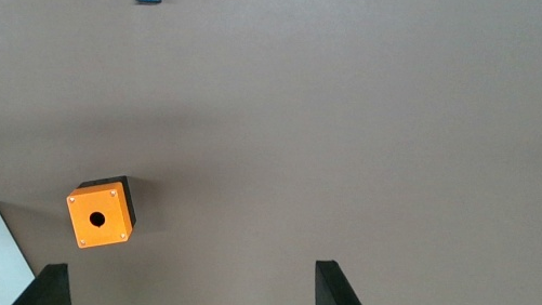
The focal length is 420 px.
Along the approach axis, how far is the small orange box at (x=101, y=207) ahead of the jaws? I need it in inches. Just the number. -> 15.9
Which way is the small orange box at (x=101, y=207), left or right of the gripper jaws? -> left
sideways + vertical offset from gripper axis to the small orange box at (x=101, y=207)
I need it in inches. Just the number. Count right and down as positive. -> (-5.9, 4.4)
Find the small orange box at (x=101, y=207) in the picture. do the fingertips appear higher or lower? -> lower
